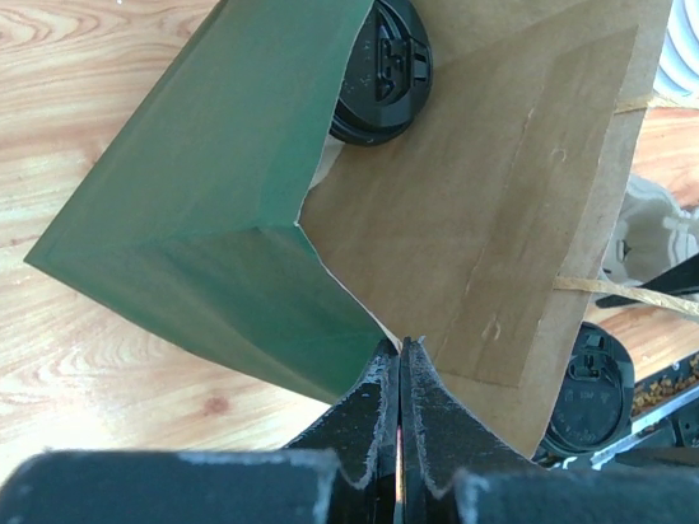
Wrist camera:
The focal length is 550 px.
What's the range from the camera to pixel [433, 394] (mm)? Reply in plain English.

Estimated at 100 mm.

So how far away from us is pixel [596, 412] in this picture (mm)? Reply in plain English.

Around 341 mm.

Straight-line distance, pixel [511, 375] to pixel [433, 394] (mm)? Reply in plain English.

~74 mm

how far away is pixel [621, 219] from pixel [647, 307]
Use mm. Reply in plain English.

Best guess: 117 mm.

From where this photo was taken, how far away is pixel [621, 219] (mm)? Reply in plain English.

Roughly 463 mm.

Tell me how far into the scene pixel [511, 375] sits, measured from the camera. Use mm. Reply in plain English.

I'd say 165 mm.

